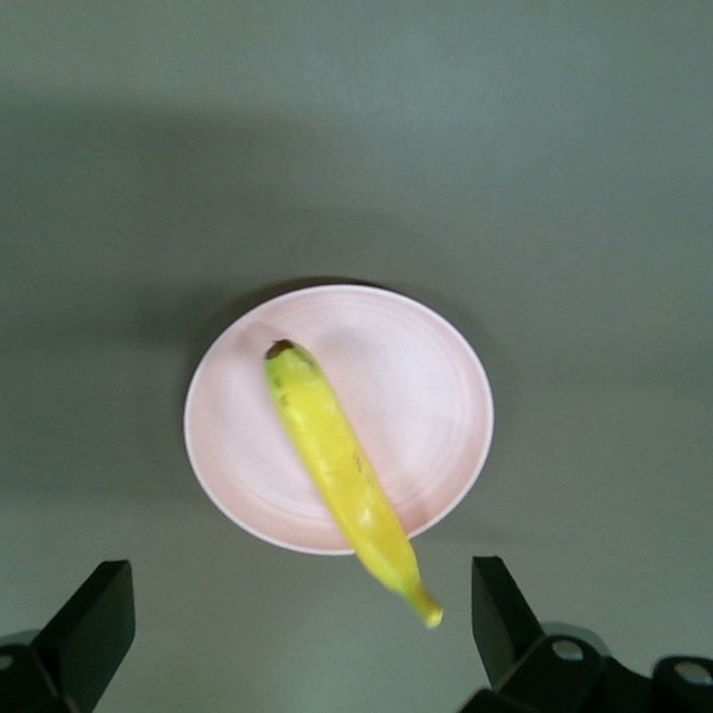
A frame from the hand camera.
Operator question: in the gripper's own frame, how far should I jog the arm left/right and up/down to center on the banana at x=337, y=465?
1.1 cm to the right and 2.9 cm down.
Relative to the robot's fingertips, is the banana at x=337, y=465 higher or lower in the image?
Higher.
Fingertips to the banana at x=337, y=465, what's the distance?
~19.6 cm.
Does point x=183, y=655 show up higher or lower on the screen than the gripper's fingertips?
Lower.
